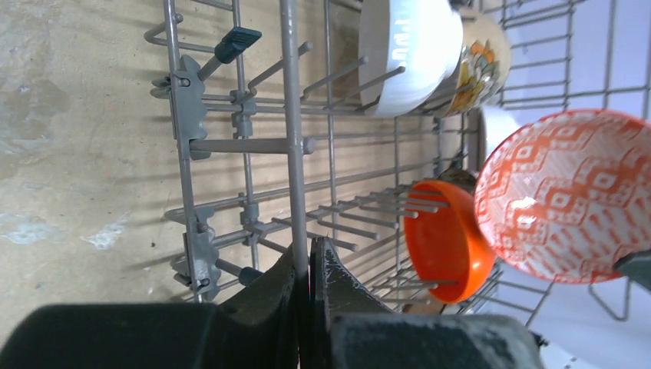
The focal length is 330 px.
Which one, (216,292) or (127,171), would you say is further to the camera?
(127,171)

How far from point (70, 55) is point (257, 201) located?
153 mm

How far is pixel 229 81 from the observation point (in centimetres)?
25.2

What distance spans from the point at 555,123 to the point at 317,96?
198mm

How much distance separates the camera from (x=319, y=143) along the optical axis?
329mm

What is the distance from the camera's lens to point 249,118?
0.744 ft

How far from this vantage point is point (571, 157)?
23.3cm

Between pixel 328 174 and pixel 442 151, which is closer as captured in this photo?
pixel 328 174

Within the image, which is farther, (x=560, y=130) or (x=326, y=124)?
(x=326, y=124)

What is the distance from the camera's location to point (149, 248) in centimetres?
22.0

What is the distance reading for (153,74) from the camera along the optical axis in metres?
0.212

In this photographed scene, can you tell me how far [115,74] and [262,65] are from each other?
11.0cm

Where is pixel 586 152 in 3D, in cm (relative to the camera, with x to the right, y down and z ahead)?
(17.9, -2.4, 22.7)

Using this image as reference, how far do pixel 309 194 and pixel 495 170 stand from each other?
0.166 meters

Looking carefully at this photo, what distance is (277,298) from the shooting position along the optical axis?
0.261 feet

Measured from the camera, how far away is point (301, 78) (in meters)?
0.303

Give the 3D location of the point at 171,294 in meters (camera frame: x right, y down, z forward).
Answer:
(-0.113, 0.076, 0.234)

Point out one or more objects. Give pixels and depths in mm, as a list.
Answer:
- floral bowl [482,54]: 309 mm
